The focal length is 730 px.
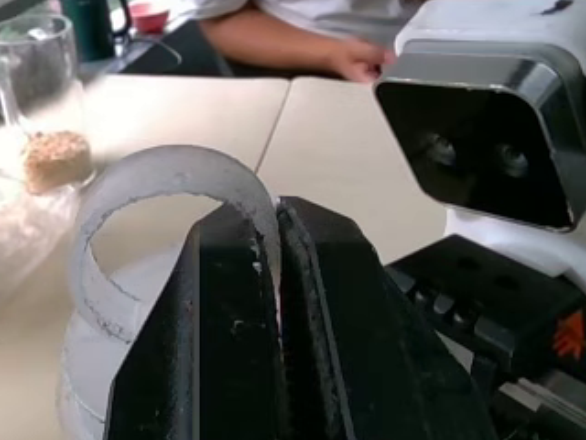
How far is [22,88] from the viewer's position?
1.647 ft

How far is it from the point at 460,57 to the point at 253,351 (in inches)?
4.10

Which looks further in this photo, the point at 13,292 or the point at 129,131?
the point at 129,131

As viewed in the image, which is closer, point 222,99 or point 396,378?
point 396,378

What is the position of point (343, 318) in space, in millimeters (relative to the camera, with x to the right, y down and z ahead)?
(5, 9, 72)

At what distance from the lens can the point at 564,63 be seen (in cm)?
14.2

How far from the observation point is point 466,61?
0.151m

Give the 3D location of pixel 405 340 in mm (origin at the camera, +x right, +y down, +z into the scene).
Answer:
(10, 11, 72)

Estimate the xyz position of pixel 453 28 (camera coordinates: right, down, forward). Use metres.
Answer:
(0.034, -0.041, 0.157)

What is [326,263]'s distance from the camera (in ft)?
0.262

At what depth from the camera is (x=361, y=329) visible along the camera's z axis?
71mm

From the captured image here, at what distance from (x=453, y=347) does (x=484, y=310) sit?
1.0cm

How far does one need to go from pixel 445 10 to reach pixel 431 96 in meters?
0.023

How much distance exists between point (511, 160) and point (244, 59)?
3.103ft

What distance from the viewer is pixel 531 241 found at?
178mm

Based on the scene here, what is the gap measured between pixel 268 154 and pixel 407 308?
512mm

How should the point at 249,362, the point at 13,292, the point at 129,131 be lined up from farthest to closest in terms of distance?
the point at 129,131 → the point at 13,292 → the point at 249,362

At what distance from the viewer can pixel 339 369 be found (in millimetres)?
67

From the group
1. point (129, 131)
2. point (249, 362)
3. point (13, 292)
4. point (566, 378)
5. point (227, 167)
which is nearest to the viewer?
point (249, 362)

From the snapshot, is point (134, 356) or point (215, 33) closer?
point (134, 356)

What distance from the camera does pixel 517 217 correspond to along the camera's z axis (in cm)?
16.7

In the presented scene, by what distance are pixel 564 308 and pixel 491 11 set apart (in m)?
0.064

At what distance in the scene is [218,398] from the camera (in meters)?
0.063
